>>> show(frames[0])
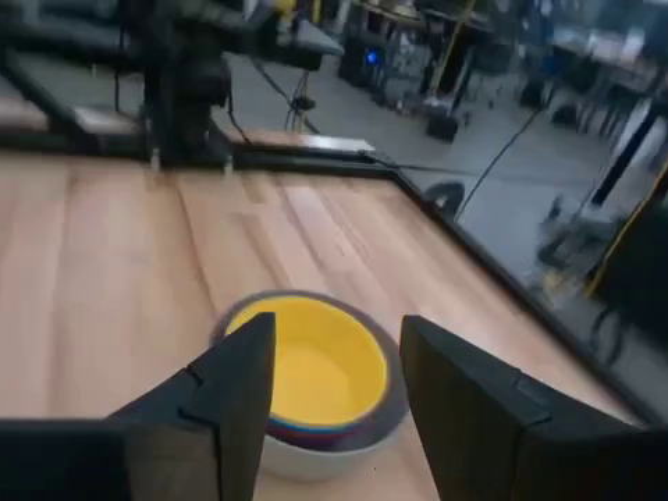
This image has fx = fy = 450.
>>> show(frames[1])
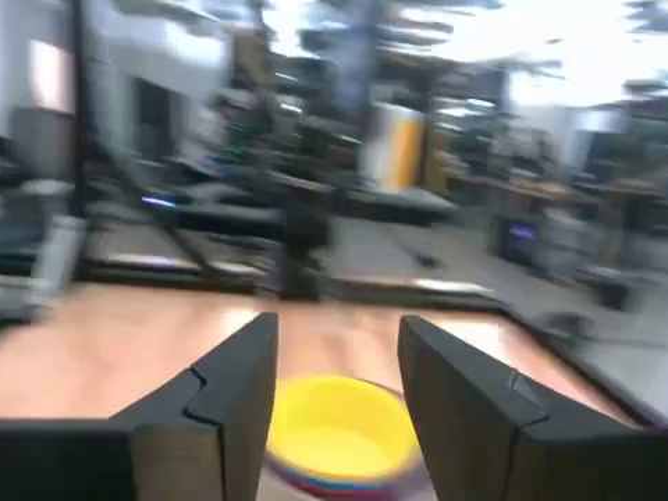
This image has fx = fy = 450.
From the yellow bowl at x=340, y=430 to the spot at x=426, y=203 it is 0.872 m.
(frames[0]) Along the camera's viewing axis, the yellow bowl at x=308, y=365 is 0.351 m out.
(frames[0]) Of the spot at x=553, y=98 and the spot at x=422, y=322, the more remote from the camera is the spot at x=553, y=98.
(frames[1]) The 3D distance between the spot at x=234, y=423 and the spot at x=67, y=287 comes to 0.755 m.
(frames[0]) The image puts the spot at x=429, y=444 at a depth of 0.090 m.
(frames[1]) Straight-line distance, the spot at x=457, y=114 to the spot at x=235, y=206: 4.244 m.
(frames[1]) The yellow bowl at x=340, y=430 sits 0.363 m from the camera.
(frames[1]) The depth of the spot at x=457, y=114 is 4.923 m.
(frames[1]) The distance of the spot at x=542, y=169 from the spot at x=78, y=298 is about 5.116 m.
